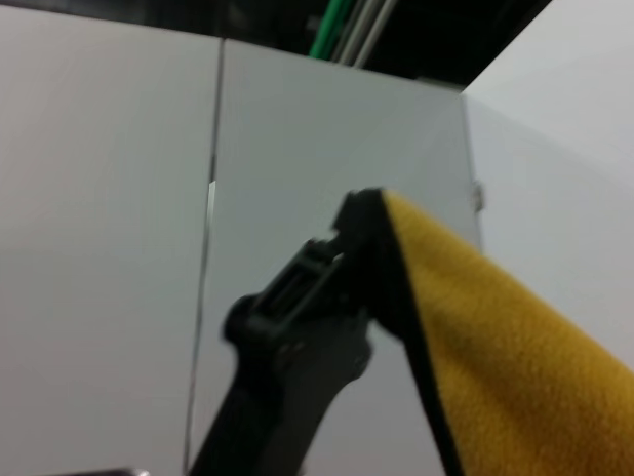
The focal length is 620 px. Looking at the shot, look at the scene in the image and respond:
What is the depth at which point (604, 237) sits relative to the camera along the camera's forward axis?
0.733 m

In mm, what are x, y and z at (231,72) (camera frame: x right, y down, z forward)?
(-122, -237, 893)

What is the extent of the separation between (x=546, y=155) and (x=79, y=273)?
0.608 meters

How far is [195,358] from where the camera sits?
28.64 inches

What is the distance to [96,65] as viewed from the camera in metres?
0.828

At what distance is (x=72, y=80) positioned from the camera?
31.82 inches

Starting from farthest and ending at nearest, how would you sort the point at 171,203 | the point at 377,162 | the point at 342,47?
the point at 342,47
the point at 377,162
the point at 171,203

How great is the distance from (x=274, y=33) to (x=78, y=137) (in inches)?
88.35

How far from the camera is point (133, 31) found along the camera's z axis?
86.7 centimetres

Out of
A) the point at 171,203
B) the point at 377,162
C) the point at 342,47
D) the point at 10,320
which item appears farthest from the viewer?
the point at 342,47

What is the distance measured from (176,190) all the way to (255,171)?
0.365 ft

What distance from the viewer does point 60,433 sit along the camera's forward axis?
0.649 m

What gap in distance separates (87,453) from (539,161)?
0.659 m

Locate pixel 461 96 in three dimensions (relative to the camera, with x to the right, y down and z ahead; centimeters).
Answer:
(23.7, -23.2, 102.3)

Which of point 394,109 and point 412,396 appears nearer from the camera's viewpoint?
point 412,396

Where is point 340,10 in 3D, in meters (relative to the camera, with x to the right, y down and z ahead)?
(0.089, -0.876, 2.411)

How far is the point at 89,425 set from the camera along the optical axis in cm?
66.1

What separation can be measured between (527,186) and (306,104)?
0.336 m

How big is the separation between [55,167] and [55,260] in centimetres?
11.9

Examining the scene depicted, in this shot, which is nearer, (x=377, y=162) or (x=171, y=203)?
(x=171, y=203)

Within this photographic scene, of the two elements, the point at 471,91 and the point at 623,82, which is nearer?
the point at 623,82

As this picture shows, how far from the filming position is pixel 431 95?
100.2 cm

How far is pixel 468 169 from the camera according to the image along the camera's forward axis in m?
0.969
